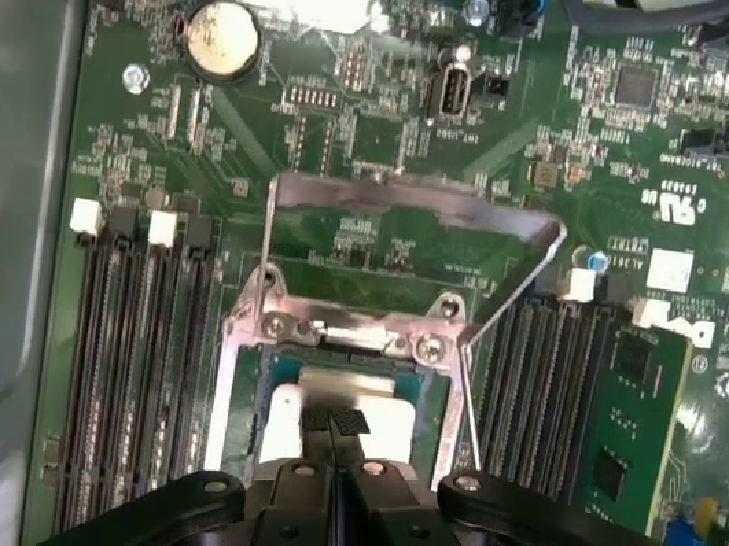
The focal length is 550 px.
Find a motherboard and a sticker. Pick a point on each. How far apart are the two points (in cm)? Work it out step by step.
Motherboard: at (261, 69), depth ≈ 16.1 cm
Sticker: at (670, 272), depth ≈ 16.9 cm
Difference across the image ≈ 14.1 cm
Depth difference = 16.9 − 16.1 = 0.8 cm
Distance = √(difference across the image² + depth difference²) = √(14.1² + 0.8²) = 14.1 cm
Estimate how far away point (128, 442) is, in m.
0.17
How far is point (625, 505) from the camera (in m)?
0.15
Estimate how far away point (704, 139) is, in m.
0.16
